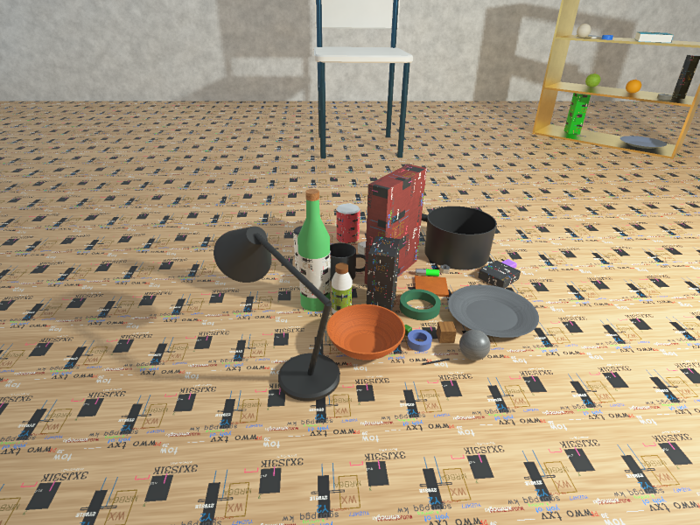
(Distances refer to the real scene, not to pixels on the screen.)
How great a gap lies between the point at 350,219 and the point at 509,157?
4.104 feet

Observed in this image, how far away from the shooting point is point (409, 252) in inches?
49.49

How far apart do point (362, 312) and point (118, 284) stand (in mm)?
669

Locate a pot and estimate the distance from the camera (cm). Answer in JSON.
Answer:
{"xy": [458, 245], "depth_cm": 124.1}

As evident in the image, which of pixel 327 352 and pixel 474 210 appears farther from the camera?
pixel 474 210

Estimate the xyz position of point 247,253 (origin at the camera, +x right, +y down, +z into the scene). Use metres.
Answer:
(-0.197, -0.018, 0.851)

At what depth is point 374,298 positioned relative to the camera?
106.8cm

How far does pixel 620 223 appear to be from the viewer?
157.1cm

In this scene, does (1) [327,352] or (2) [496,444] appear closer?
(2) [496,444]

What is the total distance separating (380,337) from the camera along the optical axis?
3.316ft

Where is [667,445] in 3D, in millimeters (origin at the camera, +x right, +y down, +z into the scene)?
(557, 322, 779)

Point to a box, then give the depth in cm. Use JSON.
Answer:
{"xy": [382, 272], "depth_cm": 102.6}

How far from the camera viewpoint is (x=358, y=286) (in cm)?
119.8

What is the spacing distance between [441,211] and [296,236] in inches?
19.11

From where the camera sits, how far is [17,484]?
27.52 inches

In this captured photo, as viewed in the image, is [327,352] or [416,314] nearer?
[327,352]

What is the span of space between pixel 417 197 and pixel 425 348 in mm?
420

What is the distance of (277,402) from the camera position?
84.8cm

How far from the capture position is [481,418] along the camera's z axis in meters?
0.823

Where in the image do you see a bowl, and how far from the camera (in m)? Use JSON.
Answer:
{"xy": [366, 331], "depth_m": 1.028}
